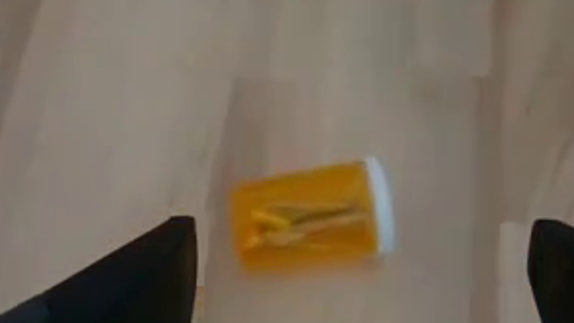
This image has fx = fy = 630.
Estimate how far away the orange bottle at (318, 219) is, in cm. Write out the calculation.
Actual size ≈ 6.9 cm
Endpoints: (235, 236), (391, 205)
Size in the image = sqrt((391 - 235)^2 + (236 - 205)^2) = 159 px
Distance from the camera = focal length * actual size / size in the image = 630 * 6.9 / 159 = 27.3 cm
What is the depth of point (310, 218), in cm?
26.8
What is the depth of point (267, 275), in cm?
29.4
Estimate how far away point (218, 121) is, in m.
0.320
